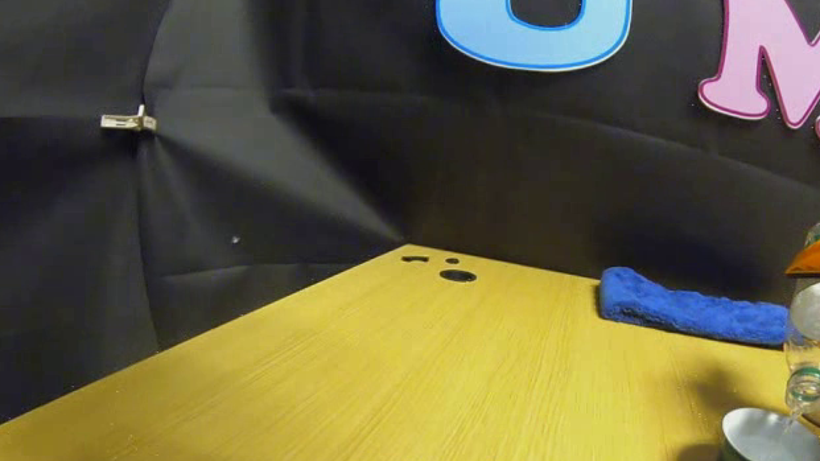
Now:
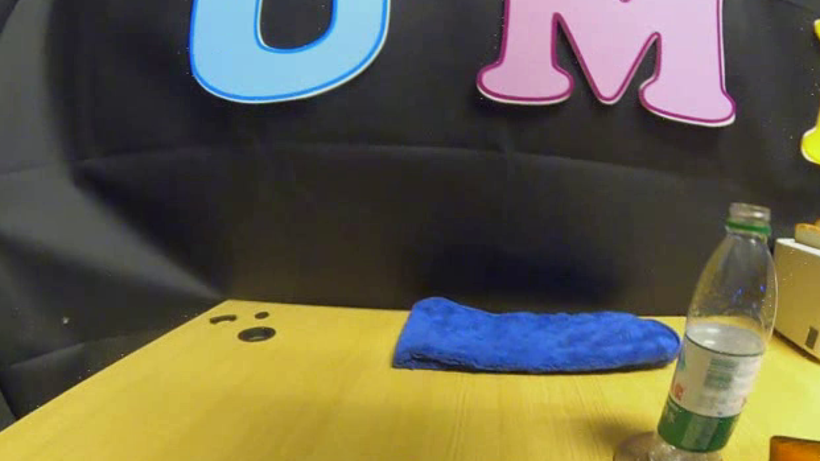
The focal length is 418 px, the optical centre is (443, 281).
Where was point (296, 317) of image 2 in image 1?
[486, 266]
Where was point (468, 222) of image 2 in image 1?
[669, 206]
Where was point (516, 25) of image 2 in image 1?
[732, 49]
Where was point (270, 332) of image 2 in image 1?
[469, 275]
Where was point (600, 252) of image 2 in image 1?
[764, 252]
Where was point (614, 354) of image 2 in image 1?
[777, 333]
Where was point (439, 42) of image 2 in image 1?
[667, 49]
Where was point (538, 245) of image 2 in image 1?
[720, 236]
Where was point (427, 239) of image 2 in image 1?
[632, 215]
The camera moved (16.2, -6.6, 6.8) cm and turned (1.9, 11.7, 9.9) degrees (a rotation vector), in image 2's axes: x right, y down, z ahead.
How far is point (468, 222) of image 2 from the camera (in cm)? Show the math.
In image 1: (669, 206)
Lens distortion: too large to triangulate
Depth ≈ 54.6 cm
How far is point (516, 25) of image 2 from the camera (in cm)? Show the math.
In image 1: (732, 49)
Lens distortion: too large to triangulate
Depth ≈ 42.5 cm
